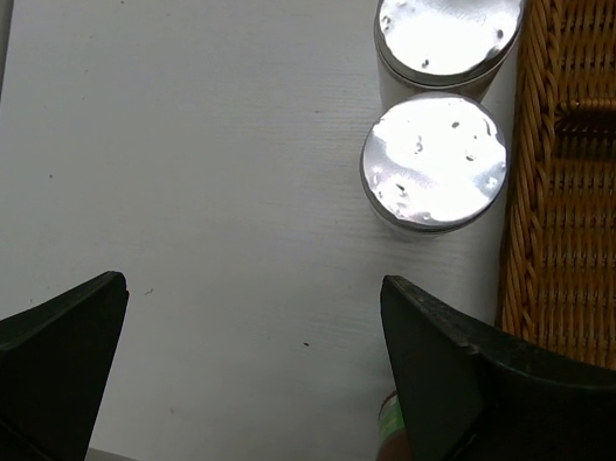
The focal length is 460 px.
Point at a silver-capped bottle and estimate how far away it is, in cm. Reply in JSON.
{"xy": [448, 18], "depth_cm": 18.6}
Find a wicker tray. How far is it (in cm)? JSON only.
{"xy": [575, 245], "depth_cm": 29.6}
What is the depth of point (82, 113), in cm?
40.7
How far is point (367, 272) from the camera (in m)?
0.334
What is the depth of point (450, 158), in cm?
18.3
